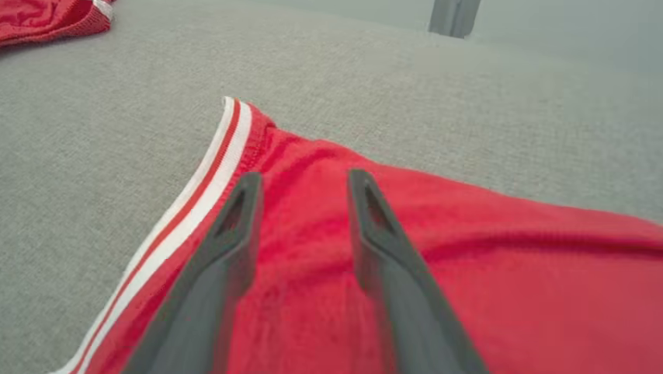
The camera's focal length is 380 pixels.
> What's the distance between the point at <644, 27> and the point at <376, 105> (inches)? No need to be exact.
21
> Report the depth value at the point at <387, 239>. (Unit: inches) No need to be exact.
3
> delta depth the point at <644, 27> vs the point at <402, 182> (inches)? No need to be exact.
15
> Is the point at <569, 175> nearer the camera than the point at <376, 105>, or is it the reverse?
point at <569, 175>
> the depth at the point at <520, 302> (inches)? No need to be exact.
5
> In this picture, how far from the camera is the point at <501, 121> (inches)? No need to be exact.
10
